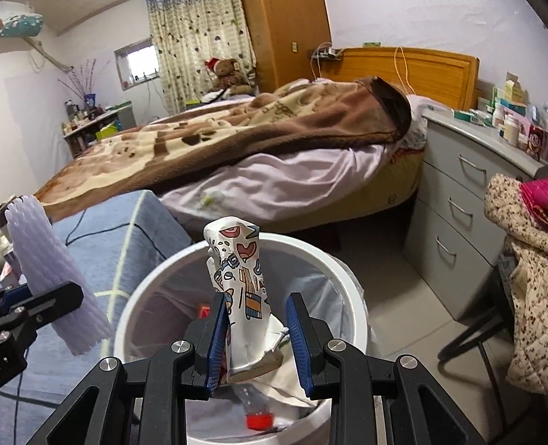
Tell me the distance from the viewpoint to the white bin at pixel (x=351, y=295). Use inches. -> Its depth is about 8.0 in.
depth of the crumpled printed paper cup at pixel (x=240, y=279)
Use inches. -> Maybe 4.3 in.
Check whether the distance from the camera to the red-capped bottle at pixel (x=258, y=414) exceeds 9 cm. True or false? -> True
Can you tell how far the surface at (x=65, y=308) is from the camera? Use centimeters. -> 9.5 cm.
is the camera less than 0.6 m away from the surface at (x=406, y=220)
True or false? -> False
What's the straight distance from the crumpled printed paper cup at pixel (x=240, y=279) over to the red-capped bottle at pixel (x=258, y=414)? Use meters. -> That's roughly 0.216 m.
